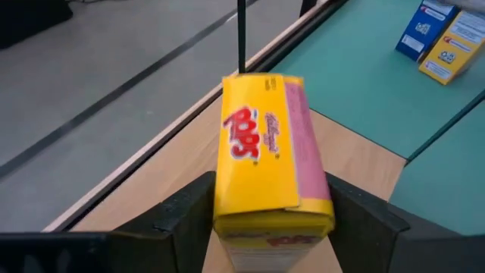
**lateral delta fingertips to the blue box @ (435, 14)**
Roughly 24.4 cm to the right.

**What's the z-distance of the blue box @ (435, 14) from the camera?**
Depth: 32.5 cm.

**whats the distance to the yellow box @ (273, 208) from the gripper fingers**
About 3.1 cm from the yellow box @ (273, 208).

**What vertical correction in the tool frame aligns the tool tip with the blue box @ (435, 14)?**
10.1 cm up in the tool frame.

